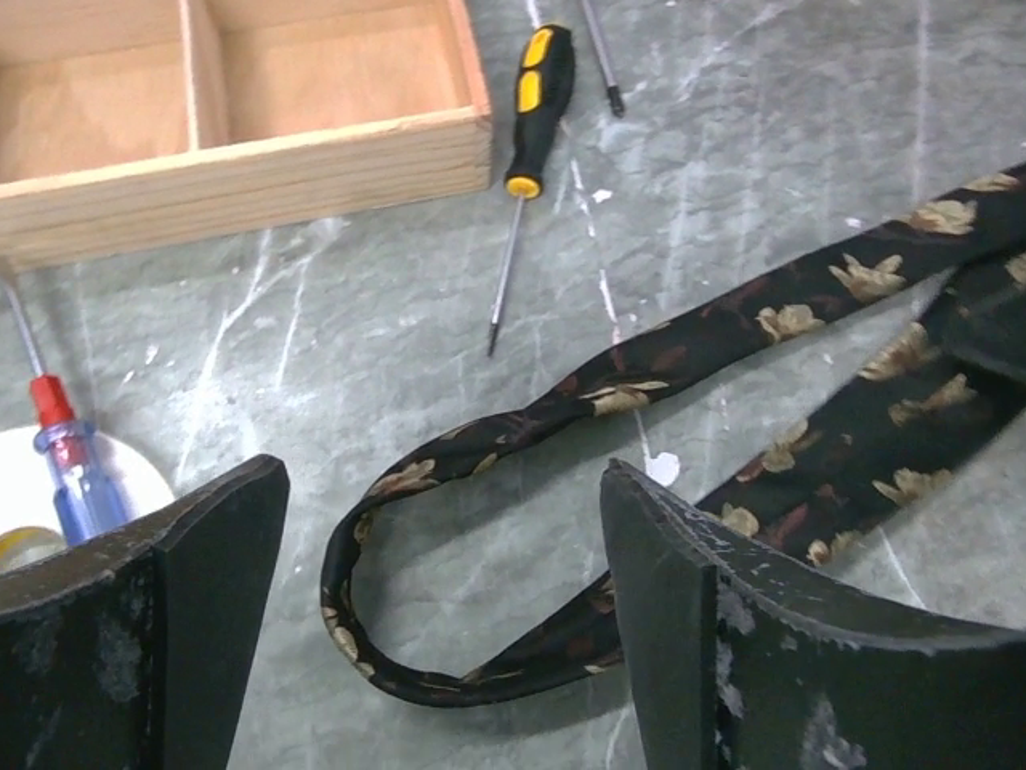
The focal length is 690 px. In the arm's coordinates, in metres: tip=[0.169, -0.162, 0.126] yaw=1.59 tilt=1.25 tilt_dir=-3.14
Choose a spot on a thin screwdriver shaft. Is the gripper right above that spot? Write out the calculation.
Thin screwdriver shaft: at (497, 312)
Where the gripper would land: (439, 547)
Gap right in the image ≈ 0.022 m
Gap up in the image ≈ 0.095 m
Image right, in the arm's axes = (cos(yaw), sin(yaw)) = (cos(1.59), sin(1.59)) = (-0.019, 1.000)
Image up, in the arm's axes = (-sin(yaw), cos(yaw)) = (-1.000, -0.019)
Move = gap right × image right + gap up × image up = 0.022 × (-0.019, 1.000) + 0.095 × (-1.000, -0.019) = (-0.095, 0.020) m
New position = tip + move = (0.169, -0.162) + (-0.095, 0.020) = (0.074, -0.142) m
Distance to move = √((-0.095)² + 0.020²) = 0.097 m
Lined up (within 0.02 m)? 0.097 ≥ 0.02, so no
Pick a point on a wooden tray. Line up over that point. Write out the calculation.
Wooden tray: at (48, 132)
Where the gripper would land: (439, 547)
Gap right in the image ≈ -0.185 m
Gap up in the image ≈ 0.186 m
Image right, in the arm's axes = (cos(yaw), sin(yaw)) = (cos(1.59), sin(1.59)) = (-0.019, 1.000)
Image up, in the arm's axes = (-sin(yaw), cos(yaw)) = (-1.000, -0.019)
Move = gap right × image right + gap up × image up = -0.185 × (-0.019, 1.000) + 0.186 × (-1.000, -0.019) = (-0.182, -0.189) m
New position = tip + move = (0.169, -0.162) + (-0.182, -0.189) = (-0.013, -0.351) m
Distance to move = √((-0.182)² + (-0.189)²) = 0.262 m
Lined up to begin with (within 0.02 m)? 0.262 ≥ 0.02, so no
